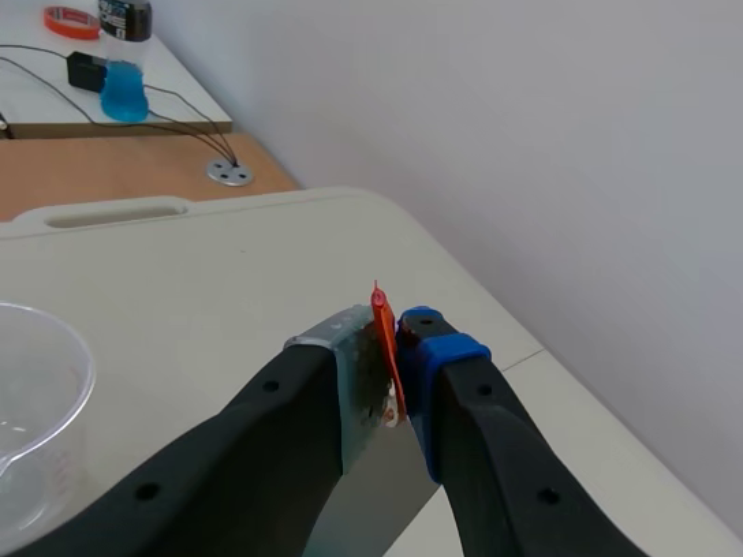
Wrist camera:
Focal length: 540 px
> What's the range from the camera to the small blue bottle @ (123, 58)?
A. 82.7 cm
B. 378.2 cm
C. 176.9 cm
A
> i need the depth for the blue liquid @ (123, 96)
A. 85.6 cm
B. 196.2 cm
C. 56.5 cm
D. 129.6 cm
A
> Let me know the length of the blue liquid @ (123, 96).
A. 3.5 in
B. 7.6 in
A
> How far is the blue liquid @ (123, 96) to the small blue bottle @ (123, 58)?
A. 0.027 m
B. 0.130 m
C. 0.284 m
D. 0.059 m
D
